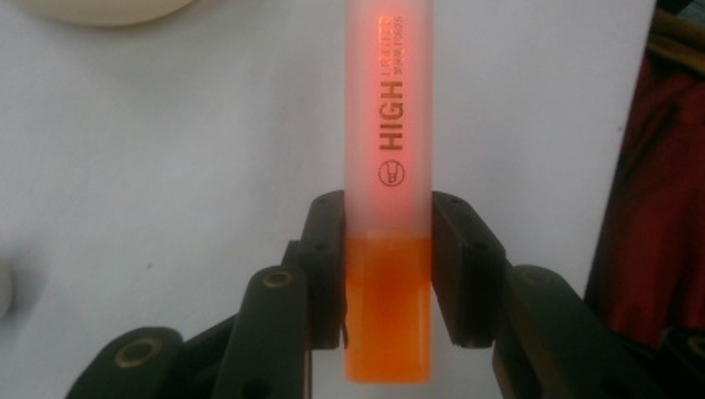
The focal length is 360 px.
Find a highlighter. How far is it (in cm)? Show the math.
Location: (388, 24)
Endpoints: (345, 191), (429, 191)
Size in pixels = 429 - 345 = 84 px
Actual size ≈ 2.0 cm
Distance = focal length * actual size / size in pixels = 360 * 2.0 / 84 = 8.6 cm
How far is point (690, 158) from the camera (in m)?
0.220
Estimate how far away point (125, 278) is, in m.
0.123
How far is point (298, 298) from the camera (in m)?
0.064
